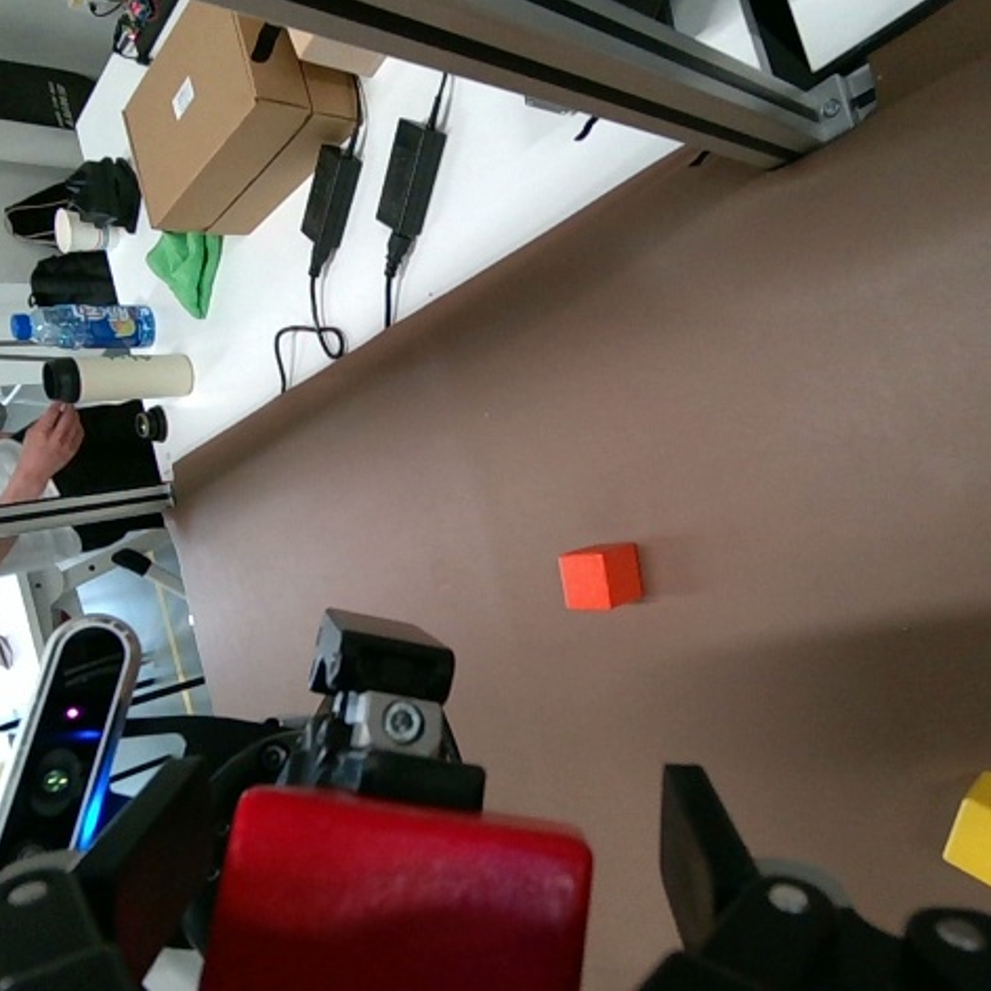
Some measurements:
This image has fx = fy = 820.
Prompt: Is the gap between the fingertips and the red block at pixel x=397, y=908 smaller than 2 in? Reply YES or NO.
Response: YES

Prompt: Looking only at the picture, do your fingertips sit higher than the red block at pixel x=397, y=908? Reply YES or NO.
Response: YES

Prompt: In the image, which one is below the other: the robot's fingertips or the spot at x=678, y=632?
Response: the robot's fingertips

